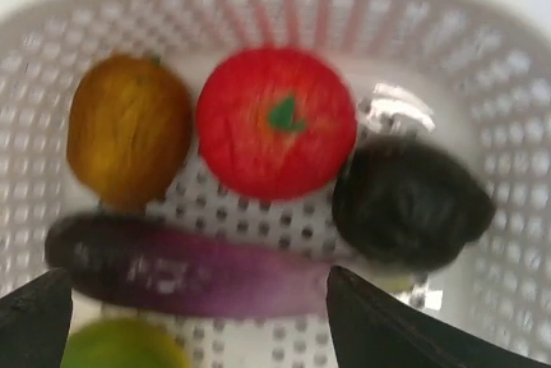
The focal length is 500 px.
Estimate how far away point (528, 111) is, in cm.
16.2
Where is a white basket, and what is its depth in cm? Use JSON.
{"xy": [448, 24], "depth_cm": 15.7}
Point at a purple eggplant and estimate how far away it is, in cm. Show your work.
Pixel: (124, 261)
Endpoints: (178, 314), (191, 233)
Apparent size = √((191 − 178)² + (314 − 233)²) = 82 px
Physical size ≈ 3.7 cm
Depth = focal length × physical size / apparent size = 500 × 3.7 / 82 = 22.6 cm
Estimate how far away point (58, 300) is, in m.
0.134
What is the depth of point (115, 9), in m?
0.180
